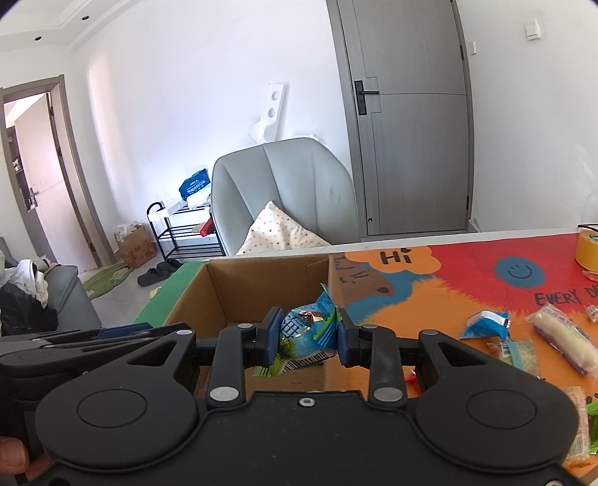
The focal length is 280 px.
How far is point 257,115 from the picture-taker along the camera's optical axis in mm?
1717

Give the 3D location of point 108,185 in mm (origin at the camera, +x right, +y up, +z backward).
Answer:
(-1925, 592, -2150)

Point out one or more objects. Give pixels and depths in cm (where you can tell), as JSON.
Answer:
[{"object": "long white snack", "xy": [564, 338]}, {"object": "small blue packet", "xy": [486, 323], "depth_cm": 25.8}]

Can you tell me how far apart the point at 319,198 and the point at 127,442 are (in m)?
0.92

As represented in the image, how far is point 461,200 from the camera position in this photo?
1804 millimetres

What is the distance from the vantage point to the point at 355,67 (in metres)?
1.48

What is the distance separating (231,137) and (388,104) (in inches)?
42.90

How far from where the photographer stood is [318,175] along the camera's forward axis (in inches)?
36.02

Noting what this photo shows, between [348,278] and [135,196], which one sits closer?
[348,278]

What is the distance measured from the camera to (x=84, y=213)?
6.715 feet

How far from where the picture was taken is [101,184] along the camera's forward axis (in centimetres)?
208.3

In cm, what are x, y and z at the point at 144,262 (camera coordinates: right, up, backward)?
(-147.8, -14.3, -223.1)

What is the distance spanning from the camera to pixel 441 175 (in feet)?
5.72

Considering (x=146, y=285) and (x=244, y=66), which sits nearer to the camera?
(x=244, y=66)

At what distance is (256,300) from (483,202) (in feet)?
5.76

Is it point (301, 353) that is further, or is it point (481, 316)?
point (481, 316)

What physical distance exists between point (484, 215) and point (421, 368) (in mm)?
1878

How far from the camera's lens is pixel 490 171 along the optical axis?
1.39m
